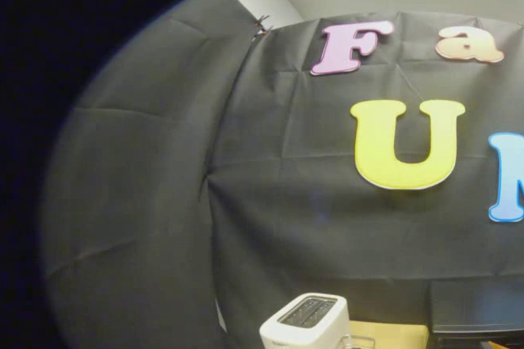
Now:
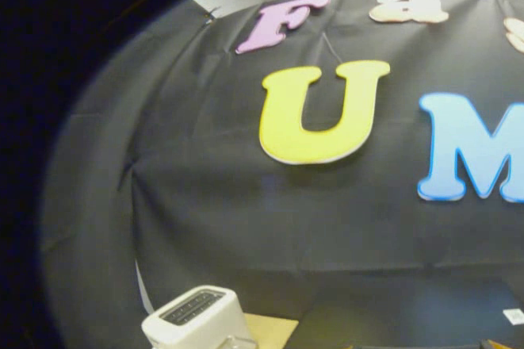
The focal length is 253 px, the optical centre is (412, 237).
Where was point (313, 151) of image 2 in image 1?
[407, 179]
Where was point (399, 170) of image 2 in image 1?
[474, 196]
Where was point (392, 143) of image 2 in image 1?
[467, 174]
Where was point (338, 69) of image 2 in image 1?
[421, 106]
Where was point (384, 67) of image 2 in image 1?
[460, 108]
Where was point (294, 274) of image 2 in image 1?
[382, 282]
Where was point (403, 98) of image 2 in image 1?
[472, 133]
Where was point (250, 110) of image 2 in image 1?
[340, 135]
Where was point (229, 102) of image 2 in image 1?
[312, 125]
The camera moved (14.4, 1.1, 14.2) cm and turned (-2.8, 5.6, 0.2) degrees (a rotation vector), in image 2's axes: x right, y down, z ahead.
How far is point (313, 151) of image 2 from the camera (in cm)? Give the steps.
In image 1: (407, 179)
Lens distortion: too large to triangulate
Estimated depth ≈ 54.0 cm
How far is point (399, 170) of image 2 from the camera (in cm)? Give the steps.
In image 1: (474, 196)
Lens distortion: too large to triangulate
Estimated depth ≈ 57.4 cm
